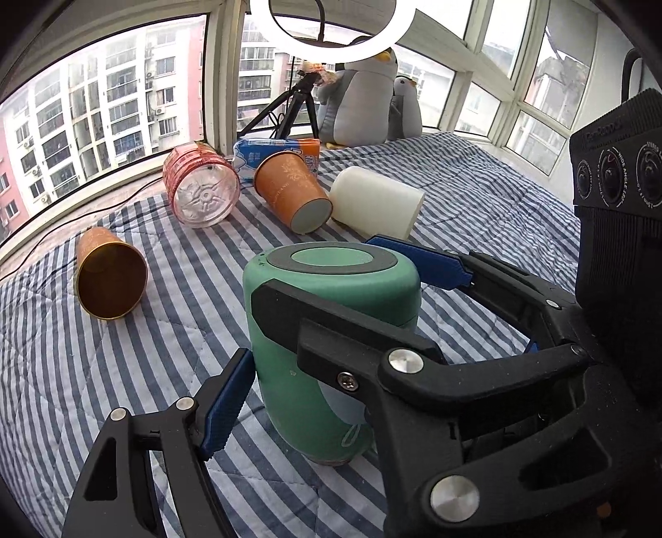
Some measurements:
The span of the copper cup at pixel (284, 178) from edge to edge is 0.058 m.
